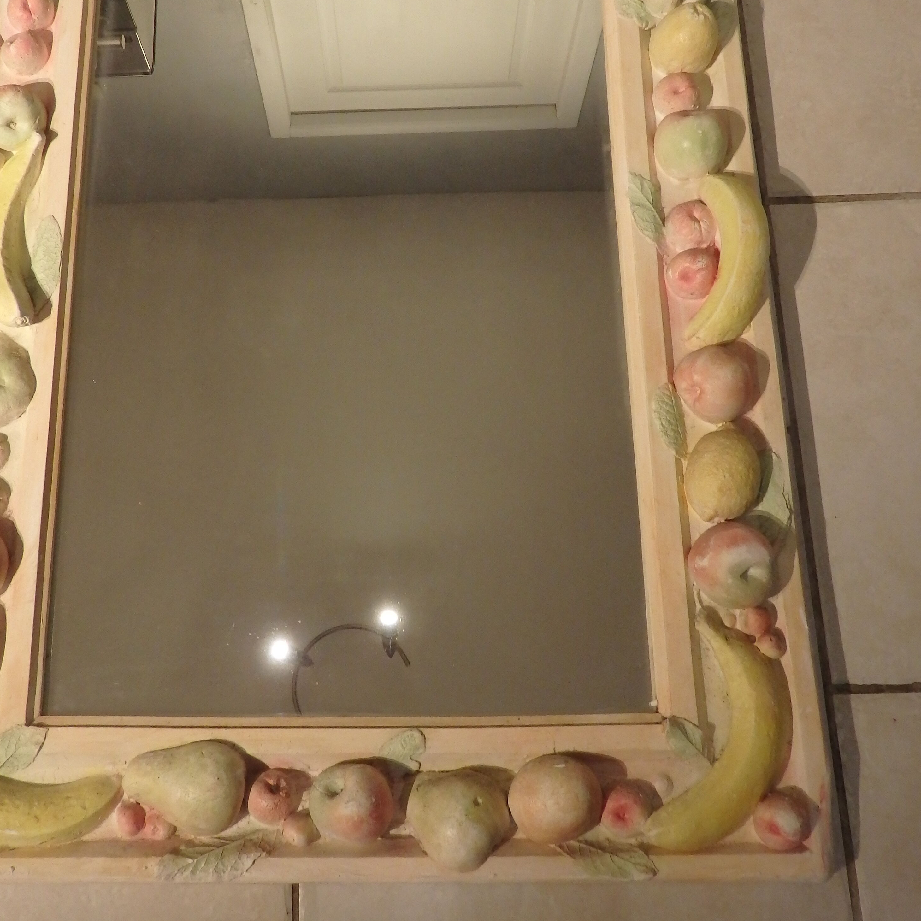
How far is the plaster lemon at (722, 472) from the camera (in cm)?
107.5
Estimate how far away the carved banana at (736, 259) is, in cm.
102.7
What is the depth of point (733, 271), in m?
1.010
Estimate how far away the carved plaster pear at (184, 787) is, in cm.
91.3
